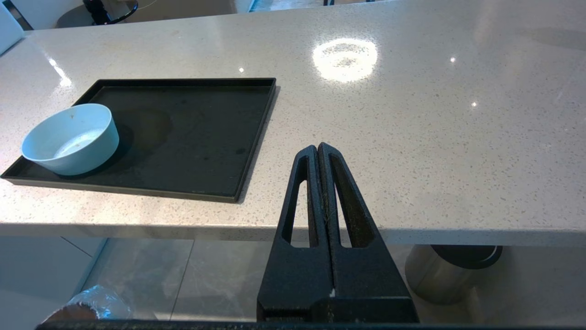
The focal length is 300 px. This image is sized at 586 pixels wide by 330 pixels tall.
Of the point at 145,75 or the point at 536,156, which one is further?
the point at 145,75

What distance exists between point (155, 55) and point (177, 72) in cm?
10.8

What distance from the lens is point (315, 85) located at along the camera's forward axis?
0.495m

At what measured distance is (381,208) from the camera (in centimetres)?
33.1

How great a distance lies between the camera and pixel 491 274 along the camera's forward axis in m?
0.901

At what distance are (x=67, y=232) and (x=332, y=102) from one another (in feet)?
1.338

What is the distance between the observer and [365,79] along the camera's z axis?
0.492m

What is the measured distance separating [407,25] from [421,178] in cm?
39.7

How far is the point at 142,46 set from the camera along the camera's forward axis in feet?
2.163

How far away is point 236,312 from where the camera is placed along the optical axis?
103.1 cm

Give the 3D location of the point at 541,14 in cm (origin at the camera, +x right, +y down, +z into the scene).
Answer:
(47.8, -29.6, 56.7)

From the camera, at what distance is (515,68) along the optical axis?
467 millimetres

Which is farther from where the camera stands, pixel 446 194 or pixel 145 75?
pixel 145 75

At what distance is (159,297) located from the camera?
1092 millimetres

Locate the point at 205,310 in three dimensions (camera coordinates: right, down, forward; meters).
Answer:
(-0.322, 0.511, 1.047)

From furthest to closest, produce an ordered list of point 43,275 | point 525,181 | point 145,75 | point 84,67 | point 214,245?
1. point 214,245
2. point 43,275
3. point 84,67
4. point 145,75
5. point 525,181

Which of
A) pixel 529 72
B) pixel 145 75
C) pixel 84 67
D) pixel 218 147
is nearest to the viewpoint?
pixel 218 147

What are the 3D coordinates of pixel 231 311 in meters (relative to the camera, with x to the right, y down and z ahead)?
(-0.224, 0.511, 1.035)

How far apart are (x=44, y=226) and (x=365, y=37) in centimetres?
60.6

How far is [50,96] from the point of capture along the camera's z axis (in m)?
0.562

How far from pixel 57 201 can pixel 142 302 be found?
870mm

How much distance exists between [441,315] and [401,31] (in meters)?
0.888

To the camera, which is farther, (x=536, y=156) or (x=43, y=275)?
(x=43, y=275)
